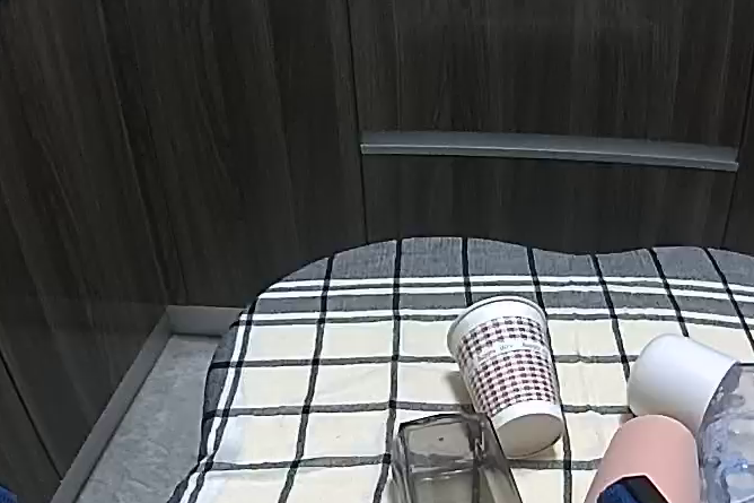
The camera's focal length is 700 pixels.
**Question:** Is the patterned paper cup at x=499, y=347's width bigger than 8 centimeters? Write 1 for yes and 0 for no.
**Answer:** 0

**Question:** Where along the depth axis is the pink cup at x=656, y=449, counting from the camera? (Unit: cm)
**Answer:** About 35.1 centimeters

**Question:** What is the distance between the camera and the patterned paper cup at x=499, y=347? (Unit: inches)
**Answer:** About 17.5 inches

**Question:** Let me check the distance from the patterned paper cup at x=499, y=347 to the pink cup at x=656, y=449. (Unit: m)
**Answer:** About 0.129 meters

